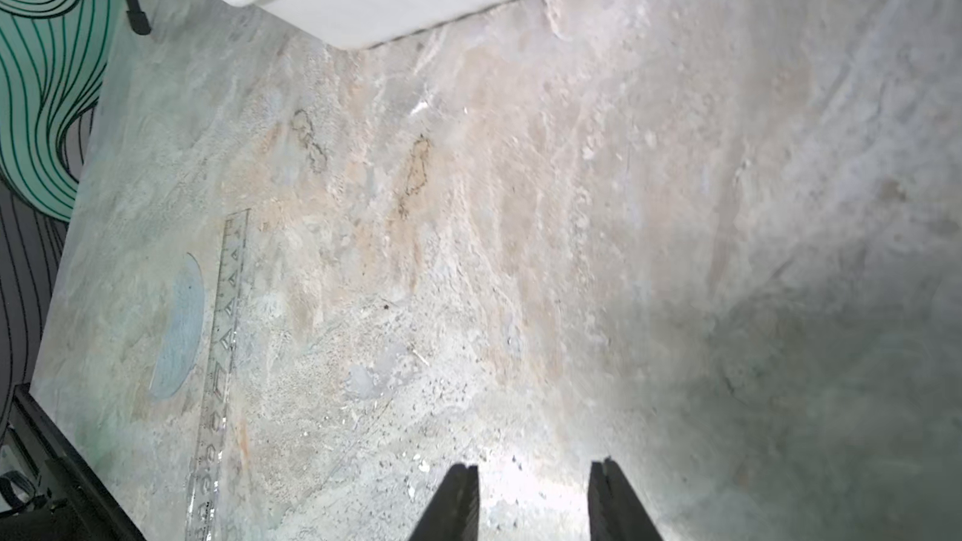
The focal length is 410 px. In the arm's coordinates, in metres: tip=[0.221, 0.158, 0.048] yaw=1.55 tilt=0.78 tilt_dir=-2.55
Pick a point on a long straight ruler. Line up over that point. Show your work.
Long straight ruler: pixel (223, 335)
Going straight down, the gripper lands at: (600, 433)
Offset right in the image ≈ -0.259 m
Offset up in the image ≈ 0.024 m
Image right, in the arm's axes = (cos(yaw), sin(yaw)) = (cos(1.55), sin(1.55)) = (0.021, 1.000)
Image up, in the arm's axes = (-sin(yaw), cos(yaw)) = (-1.000, 0.021)
Move = offset right × image right + offset up × image up = -0.259 × (0.021, 1.000) + 0.024 × (-1.000, 0.021) = (-0.029, -0.258) m
Goal = tip + move = (0.221, 0.158) + (-0.029, -0.258) = (0.192, -0.100) m
Length of the move = √((-0.029)² + (-0.258)²) = 0.260 m
Lined up already (within 0.02 m)? 0.260 ≥ 0.02, so no
